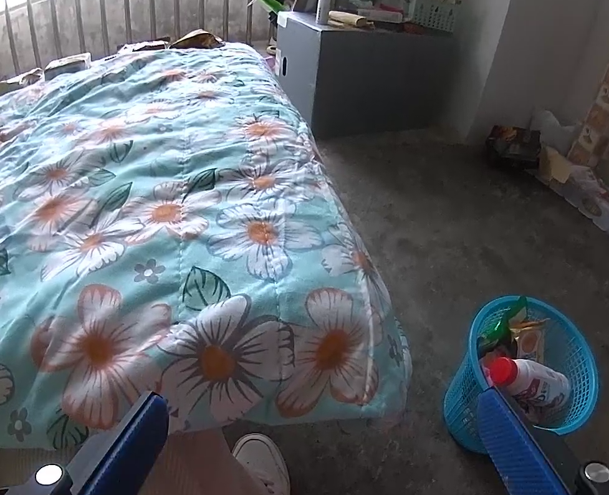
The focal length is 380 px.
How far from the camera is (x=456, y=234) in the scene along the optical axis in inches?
41.05

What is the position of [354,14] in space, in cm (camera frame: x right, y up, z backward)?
(17.0, 85.9, -121.4)

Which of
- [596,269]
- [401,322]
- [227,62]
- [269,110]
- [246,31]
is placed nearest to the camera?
[269,110]

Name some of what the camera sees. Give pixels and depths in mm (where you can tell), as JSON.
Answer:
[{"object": "red cap", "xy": [503, 371], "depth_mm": 465}, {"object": "blue mesh trash basket", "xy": [455, 406]}, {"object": "grey cabinet", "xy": [361, 75], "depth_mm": 1230}]

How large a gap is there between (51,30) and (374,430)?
2.603m

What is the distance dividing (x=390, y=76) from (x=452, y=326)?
0.927 metres

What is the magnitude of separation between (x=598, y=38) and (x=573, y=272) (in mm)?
1210

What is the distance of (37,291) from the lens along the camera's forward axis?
0.183 metres

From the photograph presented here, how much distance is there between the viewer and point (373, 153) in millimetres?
1326

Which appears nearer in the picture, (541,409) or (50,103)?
(50,103)

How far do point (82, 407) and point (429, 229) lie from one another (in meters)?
1.010

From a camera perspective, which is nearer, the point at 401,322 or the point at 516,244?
the point at 401,322

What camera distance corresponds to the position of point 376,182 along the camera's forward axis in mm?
1192

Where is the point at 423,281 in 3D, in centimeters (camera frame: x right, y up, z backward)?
(28.9, -8.0, -90.4)

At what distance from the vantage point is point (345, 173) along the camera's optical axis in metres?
1.212

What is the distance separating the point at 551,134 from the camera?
1.340 m

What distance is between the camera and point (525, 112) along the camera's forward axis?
1449 mm

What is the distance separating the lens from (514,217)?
1.135 m
